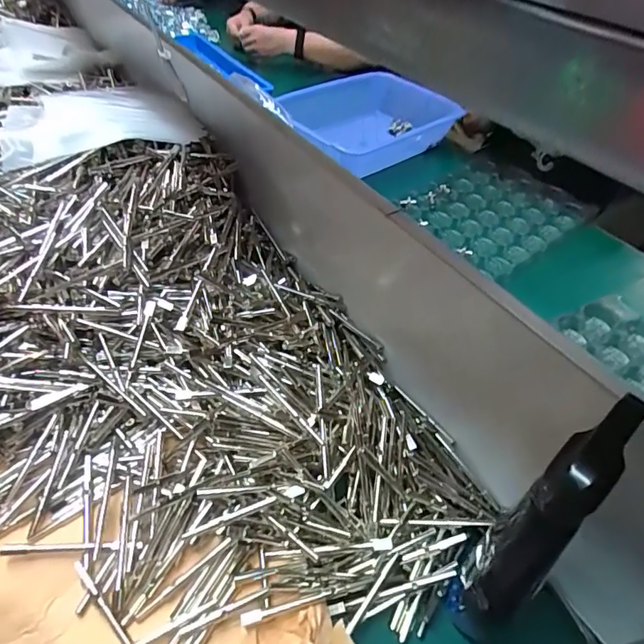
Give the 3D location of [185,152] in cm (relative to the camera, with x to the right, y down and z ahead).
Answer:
(-18.7, -23.2, 63.9)

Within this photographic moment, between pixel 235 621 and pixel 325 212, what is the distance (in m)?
0.47

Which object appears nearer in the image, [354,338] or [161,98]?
[354,338]

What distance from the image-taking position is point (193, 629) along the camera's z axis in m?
0.37

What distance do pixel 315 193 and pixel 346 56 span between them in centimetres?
86.9

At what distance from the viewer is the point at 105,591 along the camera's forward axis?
1.293 feet

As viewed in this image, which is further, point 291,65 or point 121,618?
point 291,65

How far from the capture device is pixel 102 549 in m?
0.41

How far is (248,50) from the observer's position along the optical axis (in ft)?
4.52

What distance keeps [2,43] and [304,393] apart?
3.452ft

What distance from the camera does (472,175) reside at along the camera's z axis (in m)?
0.95

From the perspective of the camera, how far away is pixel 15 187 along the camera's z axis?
2.023ft

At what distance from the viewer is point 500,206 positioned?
2.923ft

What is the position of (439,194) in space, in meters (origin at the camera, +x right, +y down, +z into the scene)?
(0.224, -0.243, 0.890)

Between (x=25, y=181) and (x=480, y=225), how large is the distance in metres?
0.70

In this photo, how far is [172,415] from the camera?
49.3cm

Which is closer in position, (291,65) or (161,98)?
(161,98)

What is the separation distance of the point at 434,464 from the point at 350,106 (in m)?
0.92

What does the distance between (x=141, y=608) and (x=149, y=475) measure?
0.367 ft

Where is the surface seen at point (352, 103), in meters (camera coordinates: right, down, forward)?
(0.072, -0.512, 1.096)

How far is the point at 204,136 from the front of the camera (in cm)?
68.8

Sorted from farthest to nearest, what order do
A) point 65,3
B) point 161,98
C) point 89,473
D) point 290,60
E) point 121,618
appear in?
point 290,60 > point 65,3 > point 161,98 > point 89,473 > point 121,618

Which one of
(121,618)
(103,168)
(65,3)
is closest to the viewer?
(121,618)
